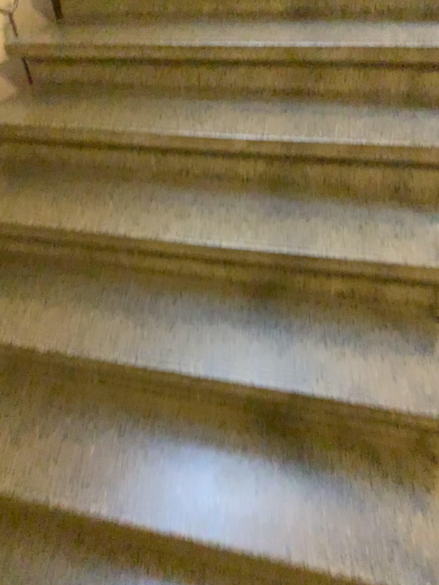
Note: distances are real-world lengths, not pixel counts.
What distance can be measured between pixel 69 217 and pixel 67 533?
0.86m

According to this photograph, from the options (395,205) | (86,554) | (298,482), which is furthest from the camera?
(395,205)

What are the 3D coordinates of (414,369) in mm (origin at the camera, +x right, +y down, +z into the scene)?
(445, 174, 1176)

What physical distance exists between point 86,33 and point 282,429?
5.14 feet

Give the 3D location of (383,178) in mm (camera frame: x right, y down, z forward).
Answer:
(454, -316, 1421)

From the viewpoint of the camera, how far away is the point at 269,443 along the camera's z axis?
1.26 meters

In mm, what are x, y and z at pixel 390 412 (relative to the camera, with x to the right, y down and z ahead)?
(369, 258, 1116)

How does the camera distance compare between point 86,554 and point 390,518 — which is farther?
point 86,554

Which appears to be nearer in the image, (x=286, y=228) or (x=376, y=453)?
(x=376, y=453)

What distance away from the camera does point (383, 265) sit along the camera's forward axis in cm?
126

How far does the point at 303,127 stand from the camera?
152cm

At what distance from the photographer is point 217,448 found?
1.26 m

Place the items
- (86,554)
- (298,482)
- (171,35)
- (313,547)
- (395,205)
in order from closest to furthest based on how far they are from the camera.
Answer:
(313,547) → (298,482) → (86,554) → (395,205) → (171,35)

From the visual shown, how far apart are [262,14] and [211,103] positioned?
1.47 feet

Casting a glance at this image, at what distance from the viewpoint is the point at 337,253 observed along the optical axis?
1273 millimetres

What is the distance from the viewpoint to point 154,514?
1151 millimetres

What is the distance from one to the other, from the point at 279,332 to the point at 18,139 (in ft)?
3.83

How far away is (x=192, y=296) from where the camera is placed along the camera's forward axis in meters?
1.45

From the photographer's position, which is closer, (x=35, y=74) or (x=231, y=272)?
(x=231, y=272)

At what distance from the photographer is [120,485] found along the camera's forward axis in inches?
47.5

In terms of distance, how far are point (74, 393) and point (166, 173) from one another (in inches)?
28.4

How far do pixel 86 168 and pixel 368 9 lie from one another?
3.54 feet

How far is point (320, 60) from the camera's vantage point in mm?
1538
